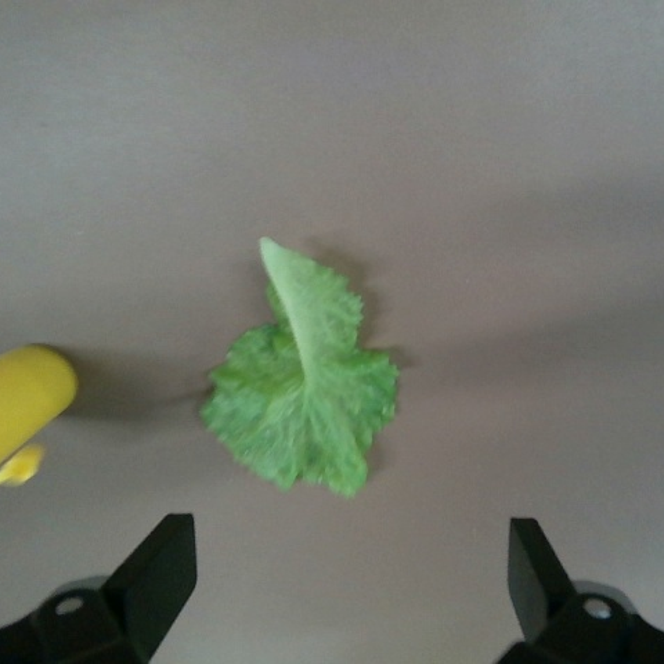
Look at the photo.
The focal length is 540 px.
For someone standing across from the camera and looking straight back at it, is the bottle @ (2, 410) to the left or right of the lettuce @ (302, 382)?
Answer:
Right.
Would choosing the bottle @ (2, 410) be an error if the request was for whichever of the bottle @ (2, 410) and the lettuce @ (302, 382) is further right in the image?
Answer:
Yes.
